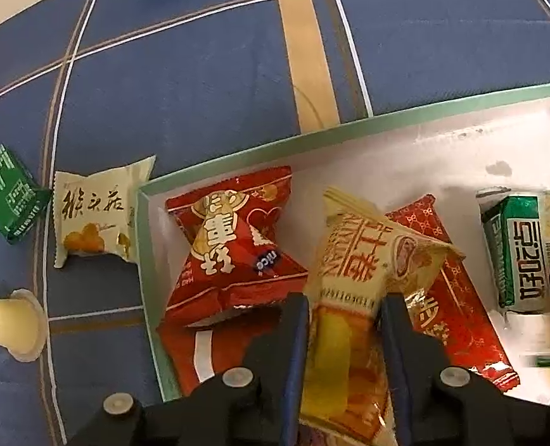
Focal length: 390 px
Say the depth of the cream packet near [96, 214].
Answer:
0.219m
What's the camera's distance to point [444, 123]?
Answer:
0.211m
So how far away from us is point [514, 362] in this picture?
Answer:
0.170m
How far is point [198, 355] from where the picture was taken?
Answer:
0.166m
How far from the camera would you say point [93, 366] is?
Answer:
0.209m
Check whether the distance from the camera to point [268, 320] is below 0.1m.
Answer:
no
